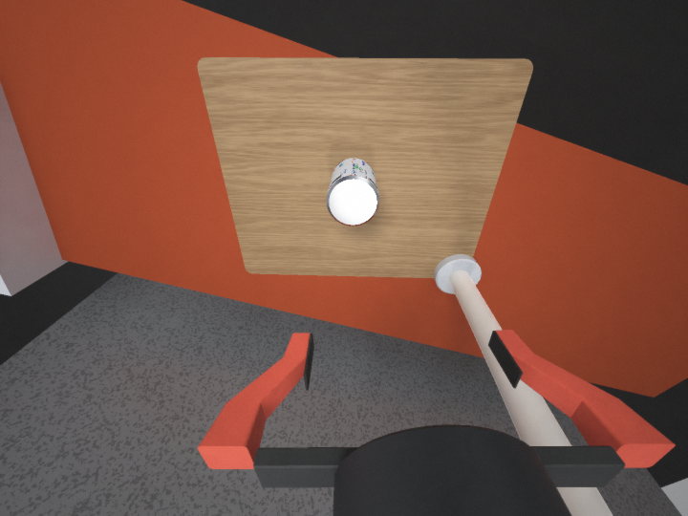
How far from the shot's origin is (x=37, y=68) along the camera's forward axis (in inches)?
15.21

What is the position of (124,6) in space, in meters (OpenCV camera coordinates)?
(-0.286, -0.328, 0.346)

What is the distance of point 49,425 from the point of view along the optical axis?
0.474m

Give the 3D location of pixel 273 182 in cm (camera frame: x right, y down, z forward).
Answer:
(-12.3, -13.2, 46.6)

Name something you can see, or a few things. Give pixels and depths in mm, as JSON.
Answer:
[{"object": "can", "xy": [353, 193], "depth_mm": 359}]

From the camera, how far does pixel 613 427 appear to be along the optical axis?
0.093m

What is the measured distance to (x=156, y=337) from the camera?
25.97 inches

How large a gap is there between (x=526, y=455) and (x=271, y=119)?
0.462 m

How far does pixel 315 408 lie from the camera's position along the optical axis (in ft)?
2.073

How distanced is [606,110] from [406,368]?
1.285 metres

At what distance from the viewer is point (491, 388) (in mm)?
837

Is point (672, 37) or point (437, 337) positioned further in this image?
point (672, 37)

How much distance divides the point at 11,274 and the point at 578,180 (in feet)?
3.322

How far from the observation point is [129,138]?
1.425 feet

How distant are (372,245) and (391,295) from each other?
0.461ft

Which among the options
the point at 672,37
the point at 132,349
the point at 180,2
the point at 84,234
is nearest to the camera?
the point at 180,2

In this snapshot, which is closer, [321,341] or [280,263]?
[280,263]

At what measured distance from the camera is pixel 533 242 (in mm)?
513
